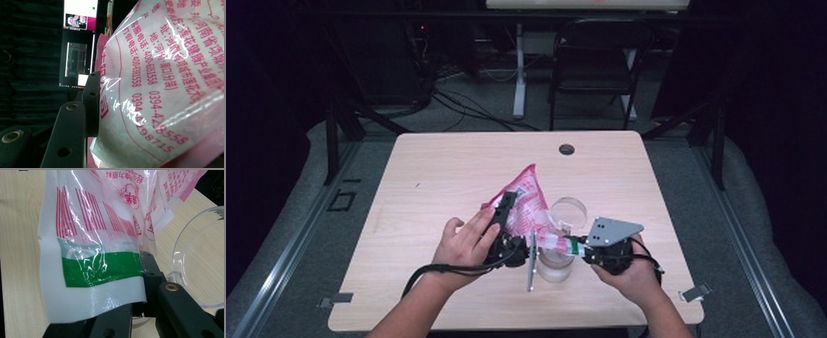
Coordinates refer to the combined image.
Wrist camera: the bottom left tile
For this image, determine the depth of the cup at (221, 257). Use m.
0.325 m
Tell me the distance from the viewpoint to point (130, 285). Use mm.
75 mm
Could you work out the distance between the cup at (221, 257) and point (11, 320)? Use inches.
15.9 in
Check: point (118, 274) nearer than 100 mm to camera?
yes
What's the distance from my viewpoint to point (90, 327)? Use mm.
62 mm
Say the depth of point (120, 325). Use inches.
2.2 in
